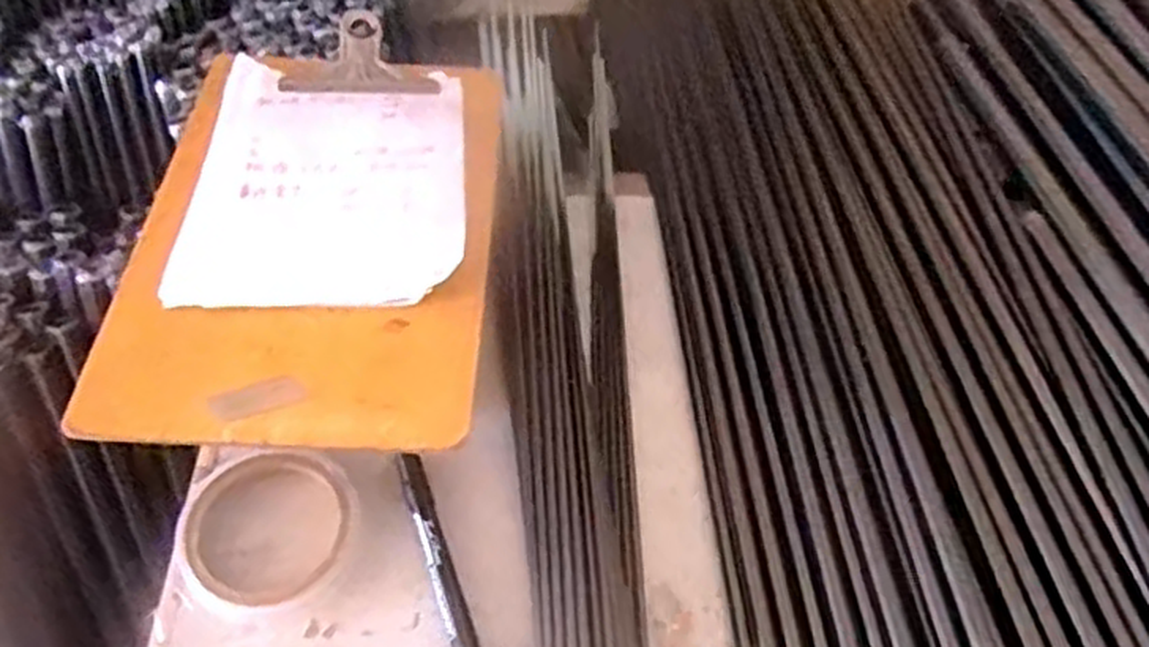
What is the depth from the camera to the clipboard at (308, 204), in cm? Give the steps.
Edges: (68, 401), (474, 401)
True span across the view: about 23.0 cm
Span in the image = 474 - 68 = 406 px
Focal length: about 900 px
Depth = focal length * true span / span in the image = 900 * 23.0 / 406 = 51.0 cm
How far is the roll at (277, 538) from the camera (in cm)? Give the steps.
Edges: (184, 529), (348, 529)
True span across the view: about 9.1 cm
Span in the image = 348 - 184 = 164 px
Depth = focal length * true span / span in the image = 900 * 9.1 / 164 = 49.9 cm
